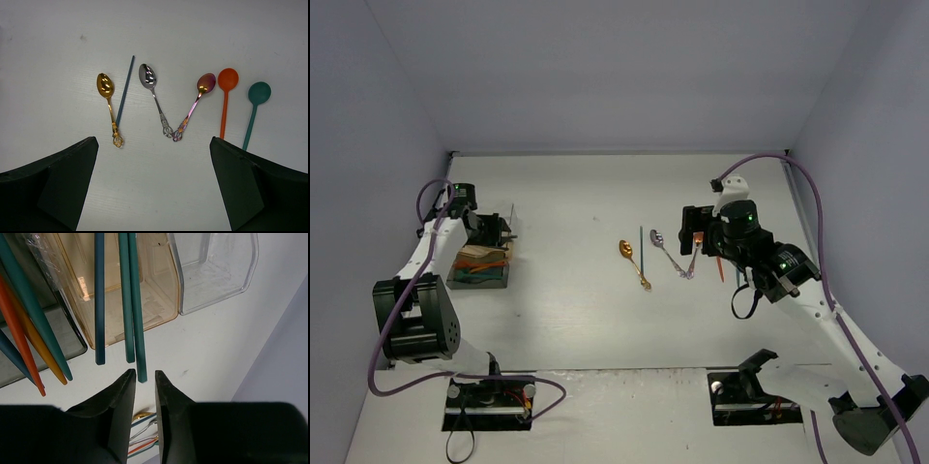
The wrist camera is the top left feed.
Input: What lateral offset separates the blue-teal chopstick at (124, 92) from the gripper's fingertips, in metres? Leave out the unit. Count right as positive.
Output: -0.062
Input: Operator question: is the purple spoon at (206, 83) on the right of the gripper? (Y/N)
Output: Y
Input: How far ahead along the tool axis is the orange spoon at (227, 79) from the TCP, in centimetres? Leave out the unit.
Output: 22.2
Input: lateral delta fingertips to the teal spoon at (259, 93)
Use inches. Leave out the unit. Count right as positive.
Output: 8.2
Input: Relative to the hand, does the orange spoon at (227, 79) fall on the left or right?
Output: right
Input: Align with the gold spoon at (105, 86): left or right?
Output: left
